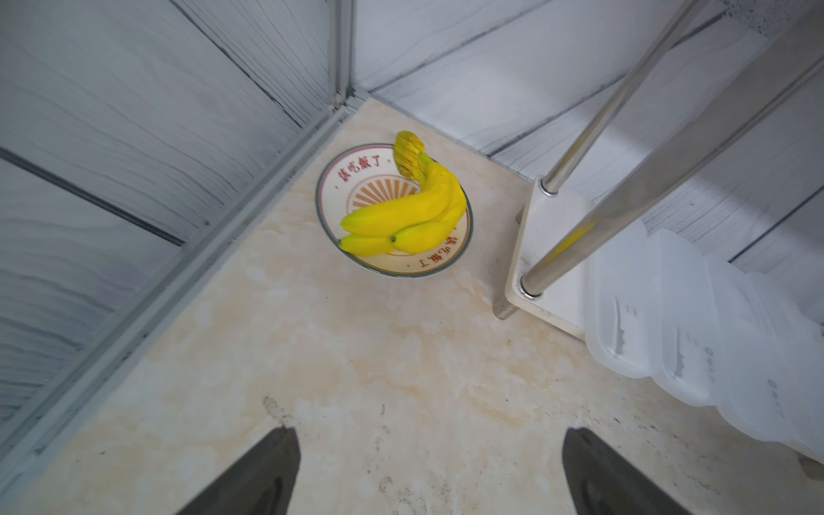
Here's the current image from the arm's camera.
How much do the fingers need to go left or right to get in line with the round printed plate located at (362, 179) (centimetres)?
left by 7.8

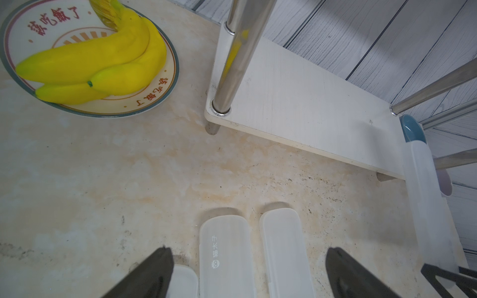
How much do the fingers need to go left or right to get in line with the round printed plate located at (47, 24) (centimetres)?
left by 26.9

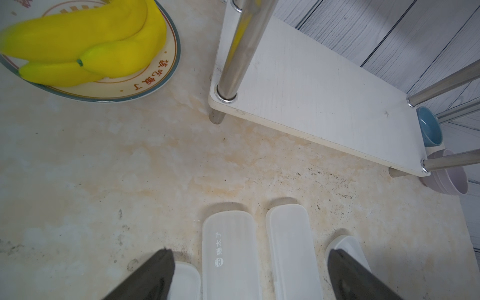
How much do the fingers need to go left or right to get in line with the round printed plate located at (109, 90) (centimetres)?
left by 17.4

